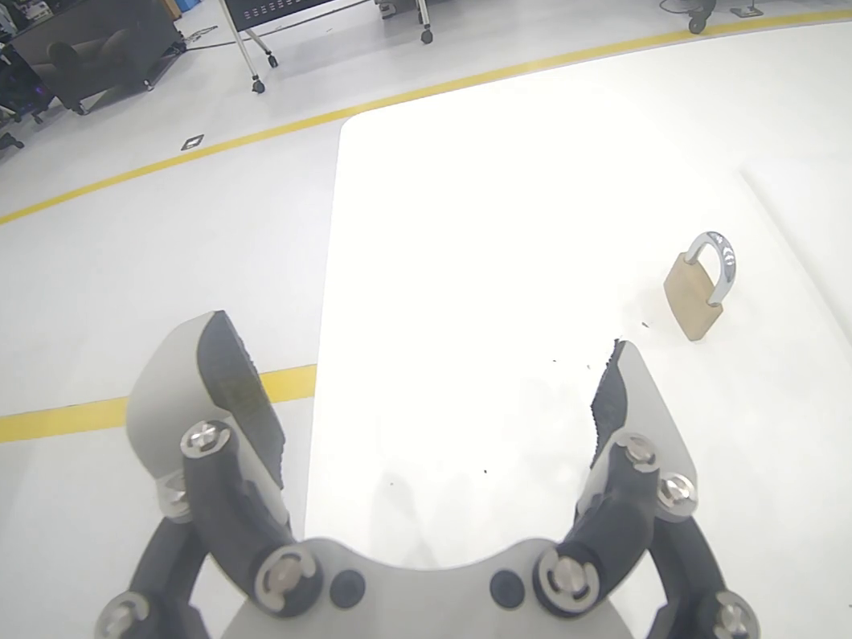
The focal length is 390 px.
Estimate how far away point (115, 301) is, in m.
1.42
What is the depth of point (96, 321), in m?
1.38
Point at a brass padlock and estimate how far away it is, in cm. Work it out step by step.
Position in the image: (694, 300)
Endpoints: (671, 269), (723, 296)
Size in pixels = √((723 - 671)² + (296 - 269)²) = 59 px
Actual size ≈ 3.4 cm
Distance = focal length · actual size / size in pixels = 390 · 3.4 / 59 = 22.5 cm
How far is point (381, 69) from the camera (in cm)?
212.4
